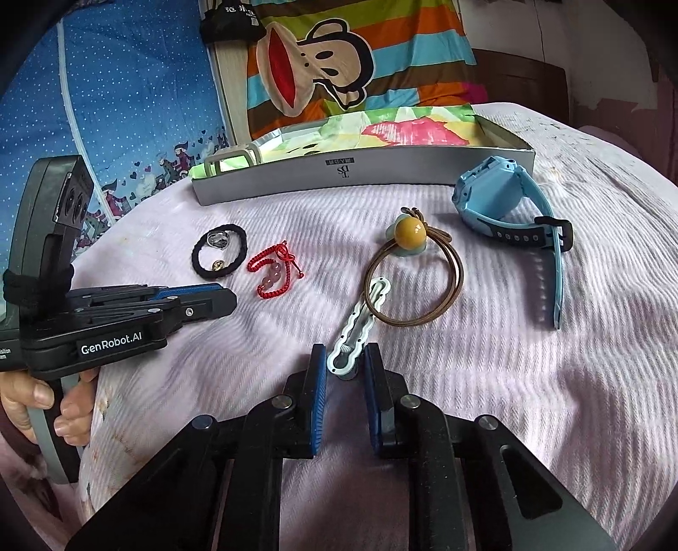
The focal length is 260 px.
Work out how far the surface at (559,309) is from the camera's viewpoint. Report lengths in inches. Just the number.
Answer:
3.4
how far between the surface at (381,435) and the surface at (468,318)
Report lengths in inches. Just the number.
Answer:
2.6
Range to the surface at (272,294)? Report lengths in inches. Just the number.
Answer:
6.1
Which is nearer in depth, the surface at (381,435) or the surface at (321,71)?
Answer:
surface at (381,435)
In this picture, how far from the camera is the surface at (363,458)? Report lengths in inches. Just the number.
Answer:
3.1
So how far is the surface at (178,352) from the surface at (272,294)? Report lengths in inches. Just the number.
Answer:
2.6
